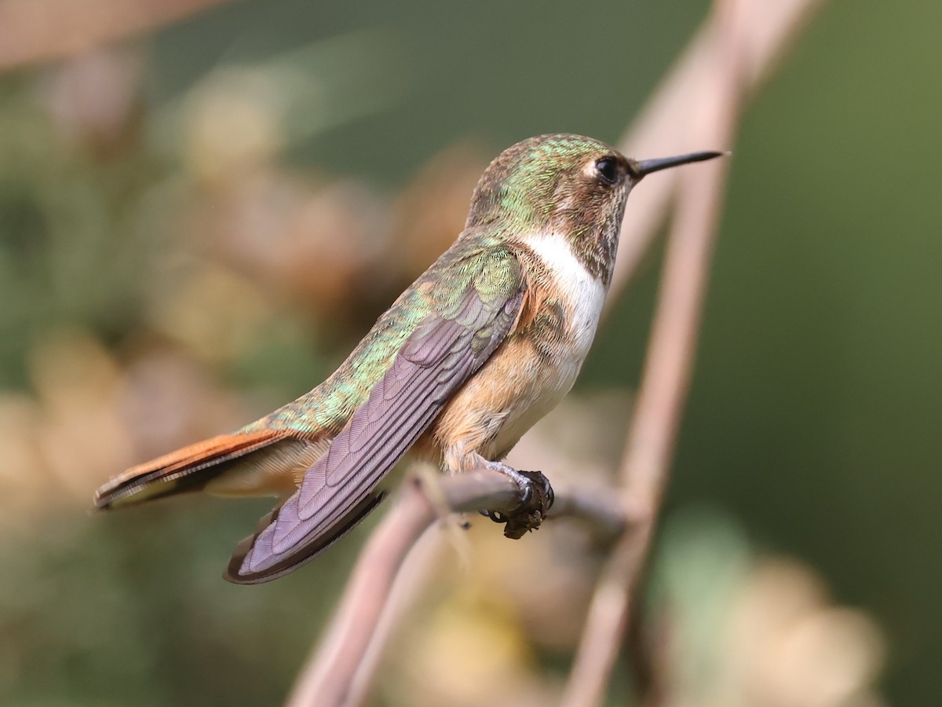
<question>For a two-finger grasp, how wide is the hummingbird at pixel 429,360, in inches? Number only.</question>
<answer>0.9</answer>
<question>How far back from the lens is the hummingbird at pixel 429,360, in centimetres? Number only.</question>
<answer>17.0</answer>
